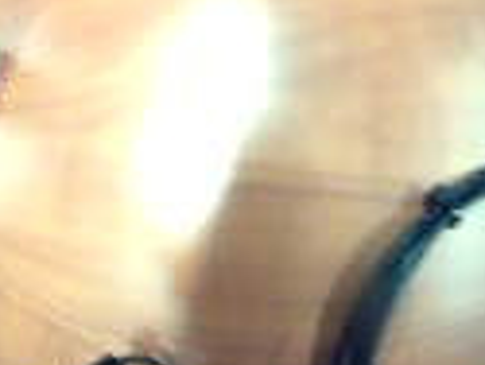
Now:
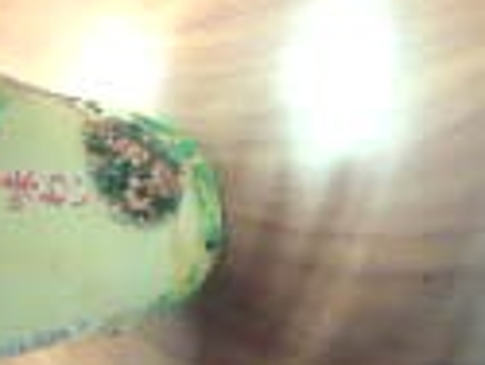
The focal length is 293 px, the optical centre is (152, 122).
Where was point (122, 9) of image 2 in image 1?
out of view
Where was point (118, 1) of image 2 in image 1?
out of view
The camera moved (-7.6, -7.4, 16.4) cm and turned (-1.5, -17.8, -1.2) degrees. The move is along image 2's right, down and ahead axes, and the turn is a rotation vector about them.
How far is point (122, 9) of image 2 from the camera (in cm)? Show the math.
In image 1: out of view, so can't triangulate
Depth by eye ≈ 13.2 cm
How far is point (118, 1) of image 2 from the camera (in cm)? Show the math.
In image 1: out of view, so can't triangulate
Depth by eye ≈ 13.6 cm
